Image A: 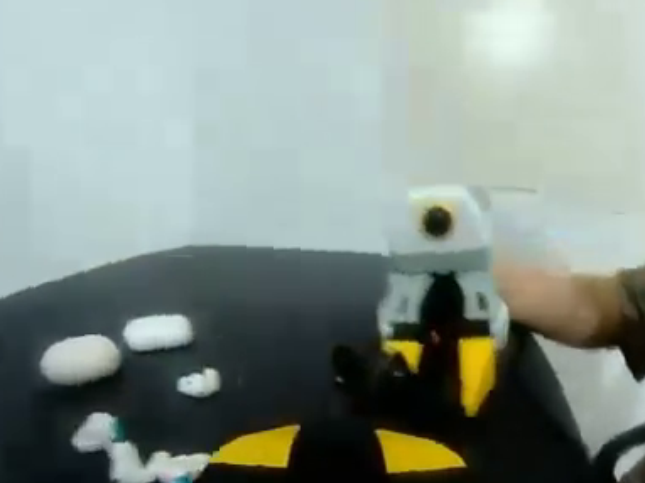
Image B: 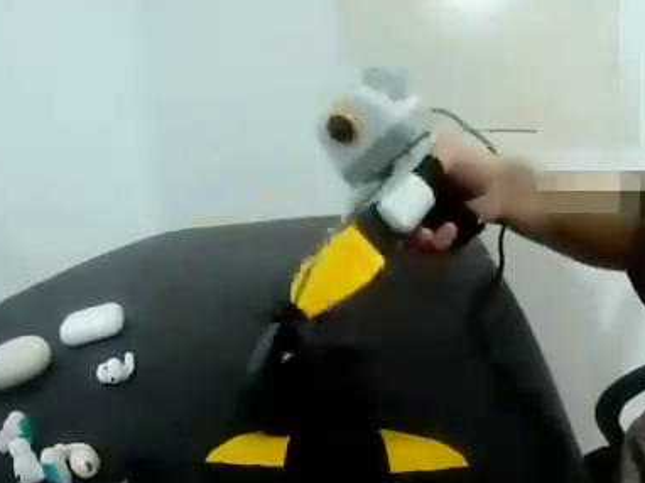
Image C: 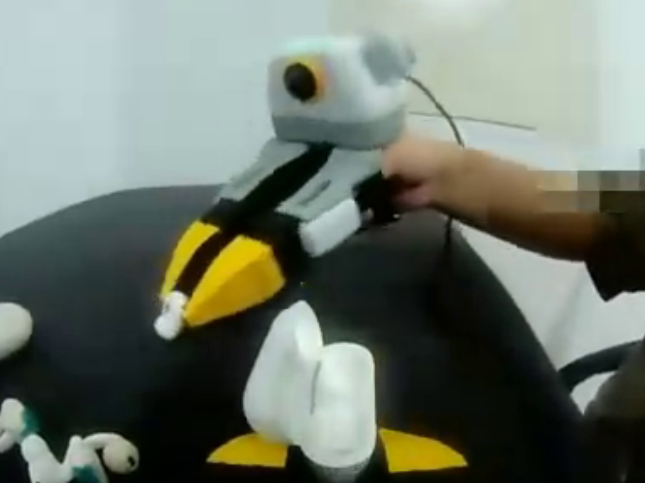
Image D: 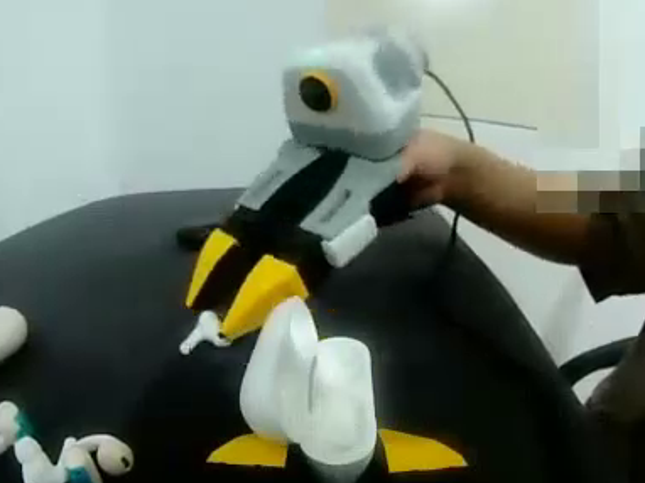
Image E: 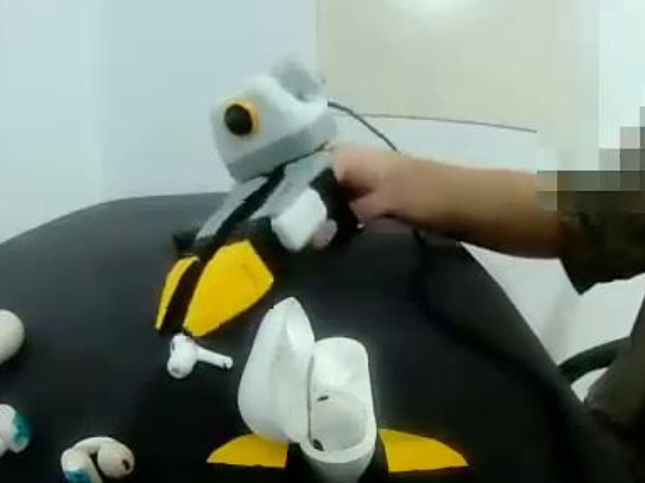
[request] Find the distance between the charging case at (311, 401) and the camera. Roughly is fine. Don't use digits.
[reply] Ten centimetres.
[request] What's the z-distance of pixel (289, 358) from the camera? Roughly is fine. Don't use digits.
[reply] Ten centimetres.
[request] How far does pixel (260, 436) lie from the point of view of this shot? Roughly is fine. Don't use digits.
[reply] Nine centimetres.
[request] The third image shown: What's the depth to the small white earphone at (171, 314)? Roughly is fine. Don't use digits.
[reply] Fifteen centimetres.
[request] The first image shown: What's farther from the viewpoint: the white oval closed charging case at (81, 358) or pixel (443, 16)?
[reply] Pixel (443, 16).
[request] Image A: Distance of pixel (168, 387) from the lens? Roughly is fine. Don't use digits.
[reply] Twenty-one centimetres.
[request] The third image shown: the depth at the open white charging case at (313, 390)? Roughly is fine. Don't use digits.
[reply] Ten centimetres.
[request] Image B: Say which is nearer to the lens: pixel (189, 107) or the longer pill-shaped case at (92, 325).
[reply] The longer pill-shaped case at (92, 325).
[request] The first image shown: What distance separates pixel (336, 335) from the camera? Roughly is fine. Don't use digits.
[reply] Thirty-one centimetres.
